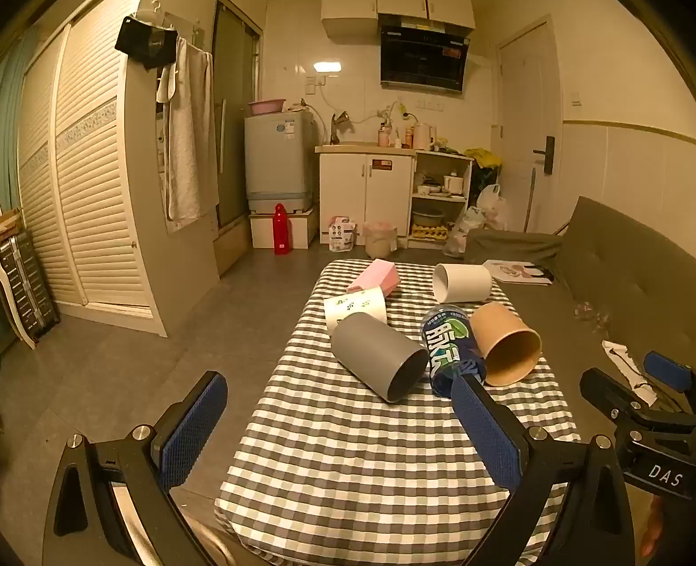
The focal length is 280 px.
Operator: Given pixel (532, 190) and the brown cup at (509, 344), return the one farther from the camera.
Robot: Pixel (532, 190).
Operator: Of the two, the blue bottle at (451, 348) and pixel (428, 258), which one is farther back?
Robot: Pixel (428, 258).
Operator: Has the grey cup at (379, 355) got more than 5 inches of space between it and the camera? True or false?
Robot: True.
